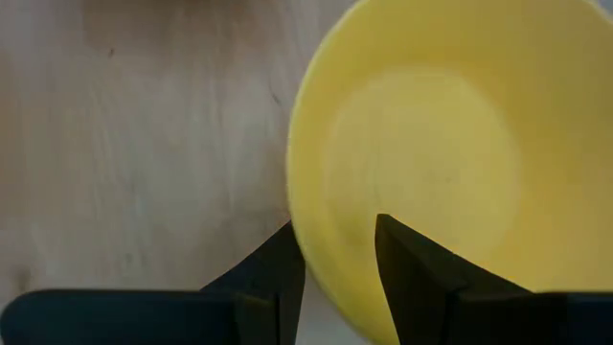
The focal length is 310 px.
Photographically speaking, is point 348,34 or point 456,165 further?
point 456,165

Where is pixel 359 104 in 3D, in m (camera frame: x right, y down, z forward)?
(0.019, -0.025, 0.110)

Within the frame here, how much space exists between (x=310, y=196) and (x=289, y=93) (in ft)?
0.185

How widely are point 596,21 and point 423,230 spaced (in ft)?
0.278

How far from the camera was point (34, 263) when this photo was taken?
100mm

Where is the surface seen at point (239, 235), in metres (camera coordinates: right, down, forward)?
(-0.025, 0.022, 0.116)

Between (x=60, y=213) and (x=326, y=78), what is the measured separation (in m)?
0.099

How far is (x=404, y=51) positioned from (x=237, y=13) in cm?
7.3

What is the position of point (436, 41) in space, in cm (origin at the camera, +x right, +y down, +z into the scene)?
(4.4, -4.5, 10.5)

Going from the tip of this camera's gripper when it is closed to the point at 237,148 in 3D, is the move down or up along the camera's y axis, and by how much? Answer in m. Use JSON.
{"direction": "up", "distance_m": 0.029}

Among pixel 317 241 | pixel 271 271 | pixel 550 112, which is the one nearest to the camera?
pixel 271 271

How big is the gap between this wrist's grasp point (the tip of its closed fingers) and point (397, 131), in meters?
0.042

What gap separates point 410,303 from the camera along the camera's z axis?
0.077 metres

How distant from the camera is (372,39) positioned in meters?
0.095

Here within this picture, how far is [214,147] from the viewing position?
11.9 cm

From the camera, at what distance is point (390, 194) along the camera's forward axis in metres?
0.115

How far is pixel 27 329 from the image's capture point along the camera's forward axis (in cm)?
3.6

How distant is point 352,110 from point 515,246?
8.1cm

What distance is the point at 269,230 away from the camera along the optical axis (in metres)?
0.118

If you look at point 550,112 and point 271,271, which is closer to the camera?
point 271,271

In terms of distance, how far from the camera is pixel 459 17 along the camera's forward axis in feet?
0.319

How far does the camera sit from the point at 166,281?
4.23 inches

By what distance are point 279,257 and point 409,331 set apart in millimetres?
39

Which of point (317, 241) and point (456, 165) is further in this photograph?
point (456, 165)

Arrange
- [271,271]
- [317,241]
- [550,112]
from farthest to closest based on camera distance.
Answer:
1. [550,112]
2. [317,241]
3. [271,271]

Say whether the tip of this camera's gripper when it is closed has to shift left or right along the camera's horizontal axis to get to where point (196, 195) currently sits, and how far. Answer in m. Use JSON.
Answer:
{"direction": "left", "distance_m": 0.052}

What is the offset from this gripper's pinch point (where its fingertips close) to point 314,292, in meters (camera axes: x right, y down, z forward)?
(-0.008, 0.027, 0.009)
